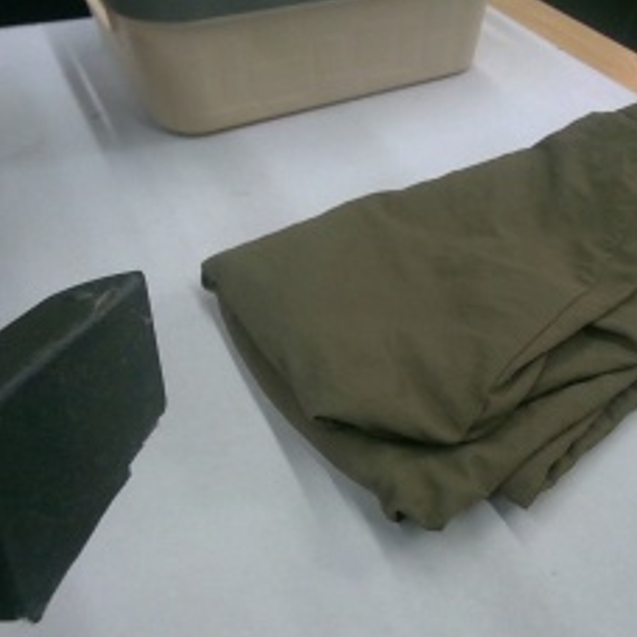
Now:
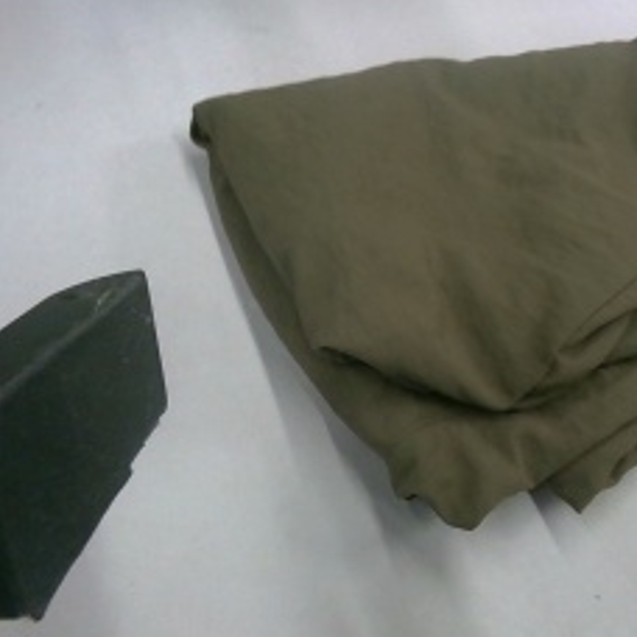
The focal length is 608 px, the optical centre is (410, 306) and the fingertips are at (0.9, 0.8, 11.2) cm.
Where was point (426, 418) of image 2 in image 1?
[400, 458]
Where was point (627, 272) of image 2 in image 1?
[535, 326]
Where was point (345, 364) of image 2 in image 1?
[336, 428]
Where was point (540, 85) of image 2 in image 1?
[460, 197]
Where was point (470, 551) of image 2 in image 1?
[451, 553]
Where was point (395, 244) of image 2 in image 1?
[360, 336]
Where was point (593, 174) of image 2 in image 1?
[508, 257]
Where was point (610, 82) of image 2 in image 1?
[515, 184]
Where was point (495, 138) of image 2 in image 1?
[430, 244]
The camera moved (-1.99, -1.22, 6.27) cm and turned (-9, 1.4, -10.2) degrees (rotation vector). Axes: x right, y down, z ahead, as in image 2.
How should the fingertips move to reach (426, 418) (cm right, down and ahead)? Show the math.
Match in image 1: (400, 458)
Lens distortion: small
With the camera's turn undone = (400, 458) rotated by (9, -1.4, 10.2) degrees = (368, 355)
Shift in y = 355 - 418 = -63 px
Pixels from centre = 355 - 306 = 49 px
Depth = (focal length * move down - pixels from centre * move ahead) / shift = (608 * (-1.22) - 49 * 6.27) / (-63) = (-741.76 - 307.23) / (-63) = -1048.99 / (-63) = 16.7 cm
Right of the camera = (x - centre x) * depth / focal length = (426 - 410) * 16.7 / 608 = 0.4 cm
Down from the camera = (y - centre y) * depth / focal length = (418 - 306) * 16.7 / 608 = 3.1 cm
From the fingertips = (right, down, depth) - fingertips = (0.4, 3.1, 16.7) - (0.9, 0.8, 11.2) = (-0.5, 2.3, 5.5) cm
Between the fingers? no
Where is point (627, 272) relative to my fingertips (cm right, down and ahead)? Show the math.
Match in image 1: (535, 326)
Lens distortion: small
With the camera's turn undone = (535, 326) rotated by (9, -1.4, 10.2) degrees = (523, 251)
Shift in x = 523 - 627 = -104 px
Pixels from centre = 523 - 410 = 113 px
Depth = (focal length * move right - pixels from centre * move ahead) / shift = (608 * (-1.99) - 113 * 6.27) / (-104) = (-1209.92 - 708.51) / (-104) = -1918.43 / (-104) = 18.4 cm
Right of the camera = (x - centre x) * depth / focal length = (627 - 410) * 18.4 / 608 = 6.6 cm
Down from the camera = (y - centre y) * depth / focal length = (272 - 306) * 18.4 / 608 = -1.0 cm
From the fingertips = (right, down, depth) - fingertips = (6.6, -1.0, 18.4) - (0.9, 0.8, 11.2) = (5.7, -1.8, 7.2) cm
Between the fingers? no
